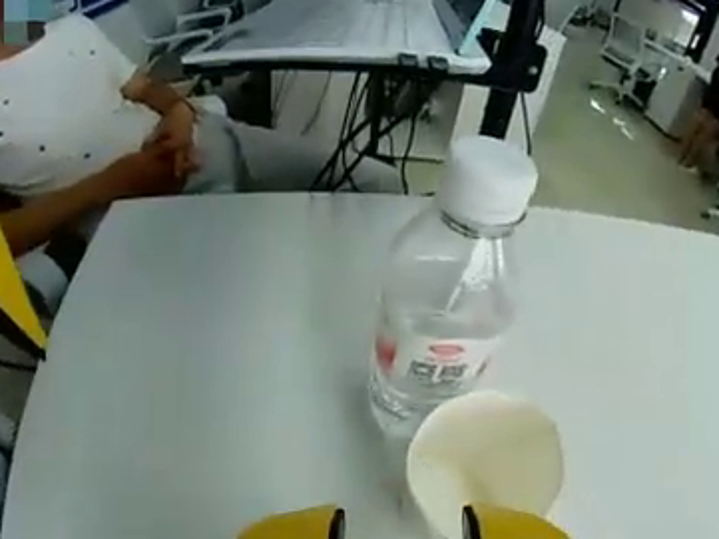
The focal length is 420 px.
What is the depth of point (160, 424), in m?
0.23
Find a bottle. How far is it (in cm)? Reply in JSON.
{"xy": [445, 317], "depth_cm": 15.8}
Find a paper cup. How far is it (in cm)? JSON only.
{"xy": [488, 450], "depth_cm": 19.6}
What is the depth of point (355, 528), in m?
0.21
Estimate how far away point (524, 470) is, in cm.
18.0
